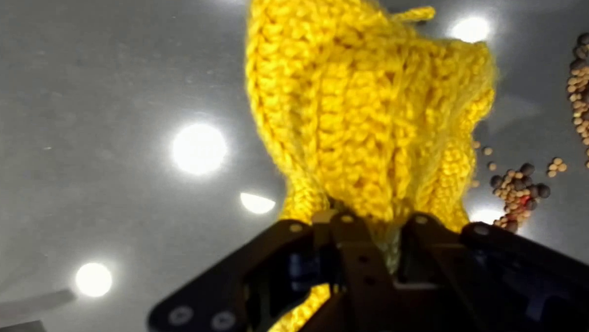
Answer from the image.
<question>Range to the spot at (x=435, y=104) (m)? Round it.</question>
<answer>~0.14 m</answer>
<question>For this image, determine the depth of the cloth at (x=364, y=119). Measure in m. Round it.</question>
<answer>~0.13 m</answer>
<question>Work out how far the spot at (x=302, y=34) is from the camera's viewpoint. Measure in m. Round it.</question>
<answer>~0.14 m</answer>
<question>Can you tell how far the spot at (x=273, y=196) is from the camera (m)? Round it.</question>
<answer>~0.30 m</answer>
